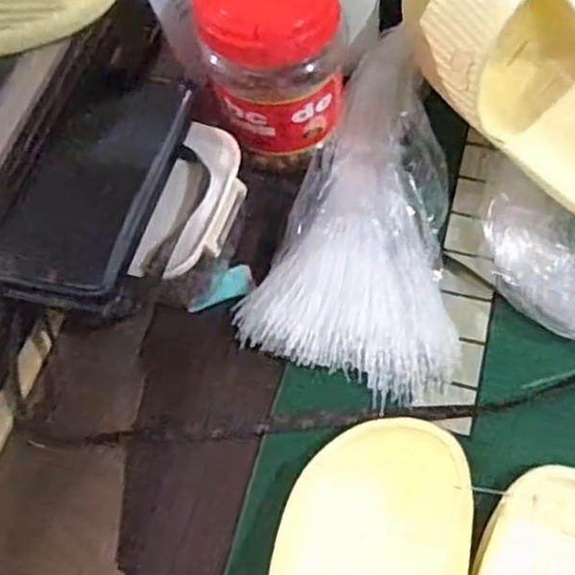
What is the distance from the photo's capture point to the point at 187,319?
0.49 m

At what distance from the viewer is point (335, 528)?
1.340 ft

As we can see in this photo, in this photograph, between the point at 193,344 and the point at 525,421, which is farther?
the point at 193,344

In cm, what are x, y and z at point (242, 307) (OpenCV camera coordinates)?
(-2.5, 1.1, 46.3)

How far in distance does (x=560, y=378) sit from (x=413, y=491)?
0.12 metres

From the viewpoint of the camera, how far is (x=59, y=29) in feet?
1.51

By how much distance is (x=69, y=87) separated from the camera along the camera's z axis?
491mm

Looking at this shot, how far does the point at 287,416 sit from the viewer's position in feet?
1.49

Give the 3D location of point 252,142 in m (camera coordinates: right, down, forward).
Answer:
(-0.021, -0.101, 0.513)

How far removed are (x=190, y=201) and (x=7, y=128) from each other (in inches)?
4.41

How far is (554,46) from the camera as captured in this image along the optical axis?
0.43 m

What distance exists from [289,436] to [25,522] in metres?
0.16

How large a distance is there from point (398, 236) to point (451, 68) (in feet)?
0.37

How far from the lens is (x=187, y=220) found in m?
0.44

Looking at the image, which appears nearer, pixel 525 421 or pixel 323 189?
pixel 525 421

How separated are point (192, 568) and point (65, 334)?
170mm

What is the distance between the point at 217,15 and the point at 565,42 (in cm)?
21.0

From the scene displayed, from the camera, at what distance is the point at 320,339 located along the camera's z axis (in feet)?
1.48

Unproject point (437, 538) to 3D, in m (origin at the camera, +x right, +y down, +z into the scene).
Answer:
(0.084, 0.138, 0.402)

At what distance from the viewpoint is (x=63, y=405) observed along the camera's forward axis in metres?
0.48
